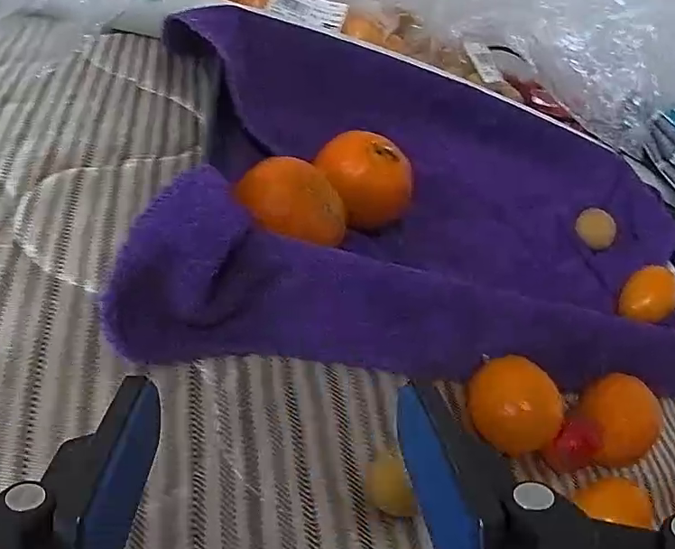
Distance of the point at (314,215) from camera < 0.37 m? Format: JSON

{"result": true}

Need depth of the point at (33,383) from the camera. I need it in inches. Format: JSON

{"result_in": 5.4}

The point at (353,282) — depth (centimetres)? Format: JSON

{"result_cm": 17.3}

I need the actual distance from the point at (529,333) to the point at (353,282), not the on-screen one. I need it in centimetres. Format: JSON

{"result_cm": 7.5}

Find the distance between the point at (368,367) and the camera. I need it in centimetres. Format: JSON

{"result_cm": 19.3}

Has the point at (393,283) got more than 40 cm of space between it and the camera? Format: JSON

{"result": false}

